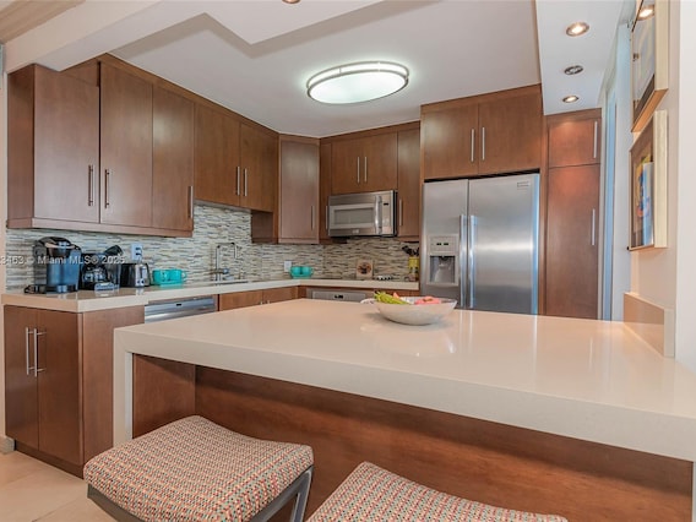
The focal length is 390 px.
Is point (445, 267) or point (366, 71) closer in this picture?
point (366, 71)

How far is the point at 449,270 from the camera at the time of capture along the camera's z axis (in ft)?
10.3

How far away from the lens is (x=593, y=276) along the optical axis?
108 inches

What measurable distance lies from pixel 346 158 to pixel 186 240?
5.64 feet

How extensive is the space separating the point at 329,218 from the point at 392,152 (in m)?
0.92

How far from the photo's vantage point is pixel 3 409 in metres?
2.31

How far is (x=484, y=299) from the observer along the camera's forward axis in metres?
2.97

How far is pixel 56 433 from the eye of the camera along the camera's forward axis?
2.05m

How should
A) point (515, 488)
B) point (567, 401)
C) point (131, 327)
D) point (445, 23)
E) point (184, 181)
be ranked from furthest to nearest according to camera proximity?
1. point (184, 181)
2. point (445, 23)
3. point (131, 327)
4. point (515, 488)
5. point (567, 401)

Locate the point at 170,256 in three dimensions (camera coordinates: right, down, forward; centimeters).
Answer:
(-144, -3, 322)

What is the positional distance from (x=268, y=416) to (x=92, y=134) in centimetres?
216

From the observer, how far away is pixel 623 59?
2138 millimetres

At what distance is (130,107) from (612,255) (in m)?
3.35

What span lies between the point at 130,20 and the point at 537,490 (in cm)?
230

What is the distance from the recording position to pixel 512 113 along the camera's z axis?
2941 millimetres

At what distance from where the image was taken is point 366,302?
5.37ft

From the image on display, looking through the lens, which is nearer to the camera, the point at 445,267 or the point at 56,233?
the point at 56,233

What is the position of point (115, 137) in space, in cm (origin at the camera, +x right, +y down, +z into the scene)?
(-147, -78, 252)

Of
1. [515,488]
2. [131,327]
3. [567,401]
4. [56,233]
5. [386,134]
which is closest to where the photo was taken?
[567,401]

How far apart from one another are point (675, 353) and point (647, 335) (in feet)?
0.58

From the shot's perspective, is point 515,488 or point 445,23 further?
point 445,23

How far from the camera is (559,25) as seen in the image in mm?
1725

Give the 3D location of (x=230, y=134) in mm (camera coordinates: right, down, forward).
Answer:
(-1012, -1102, 3420)
